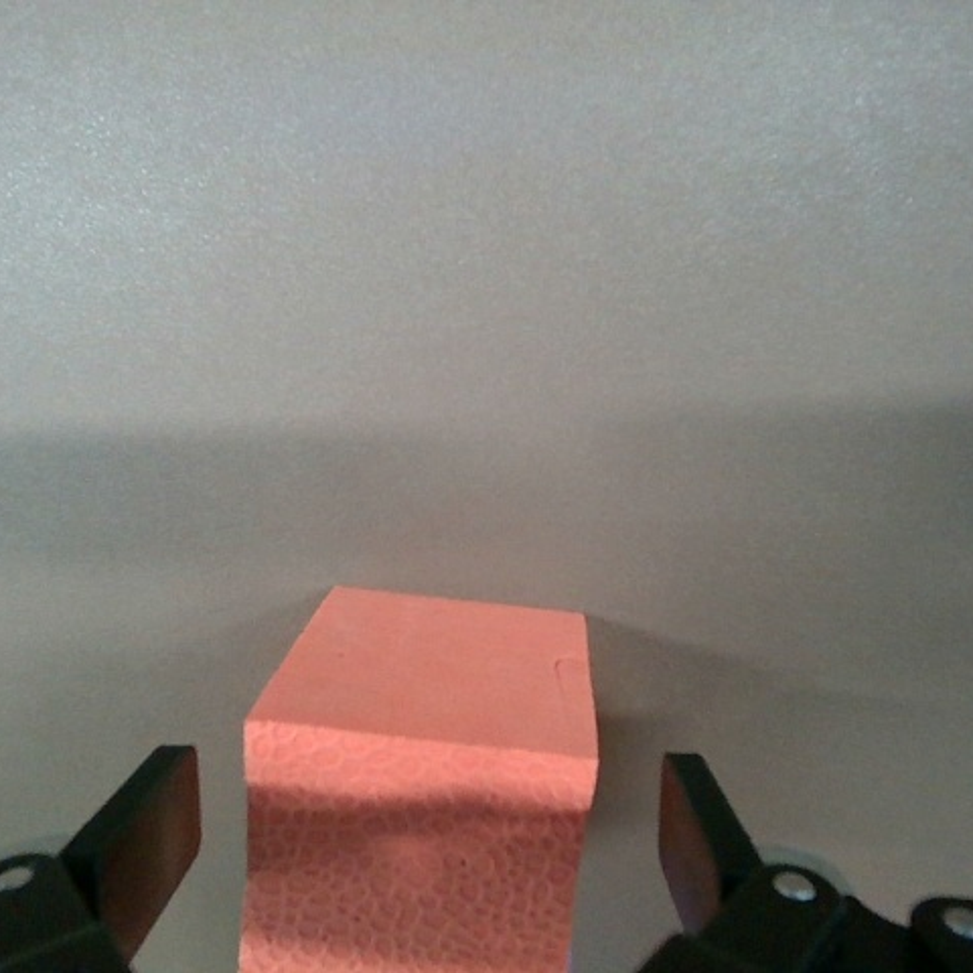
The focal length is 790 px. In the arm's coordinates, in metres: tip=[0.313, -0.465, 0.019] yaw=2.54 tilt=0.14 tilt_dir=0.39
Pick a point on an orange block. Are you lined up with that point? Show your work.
Orange block: pixel (426, 751)
Where the gripper would land: (431, 792)
Gap right in the picture ≈ 0.004 m
Gap up in the picture ≈ 0.027 m
Picture right, in the arm's axes = (cos(yaw), sin(yaw)) = (cos(2.54), sin(2.54)) = (-0.824, 0.566)
Picture up, in the arm's axes = (-sin(yaw), cos(yaw)) = (-0.566, -0.824)
Move = gap right × picture right + gap up × picture up = 0.004 × (-0.824, 0.566) + 0.027 × (-0.566, -0.824) = (-0.019, -0.020) m
Target = tip + move = (0.313, -0.465) + (-0.019, -0.020) = (0.294, -0.485) m
Length of the move = √((-0.019)² + (-0.020)²) = 0.028 m
Lined up (within 0.02 m)? 0.028 ≥ 0.02, so no
